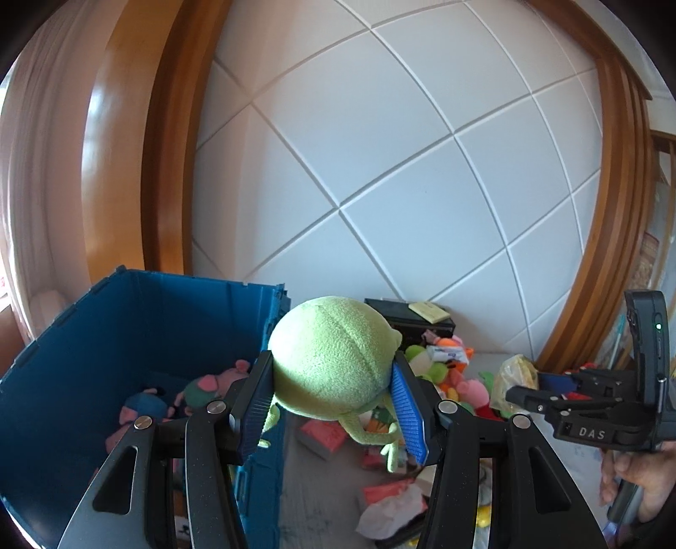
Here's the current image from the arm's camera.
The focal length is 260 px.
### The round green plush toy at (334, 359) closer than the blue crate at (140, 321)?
Yes

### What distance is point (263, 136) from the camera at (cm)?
Roughly 62.3 centimeters

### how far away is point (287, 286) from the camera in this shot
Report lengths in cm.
Roughly 81.6 centimeters

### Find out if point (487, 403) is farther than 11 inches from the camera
Yes

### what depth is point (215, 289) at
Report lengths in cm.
Roughly 50.2 centimeters

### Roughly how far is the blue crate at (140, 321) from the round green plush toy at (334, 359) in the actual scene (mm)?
Roughly 620 millimeters

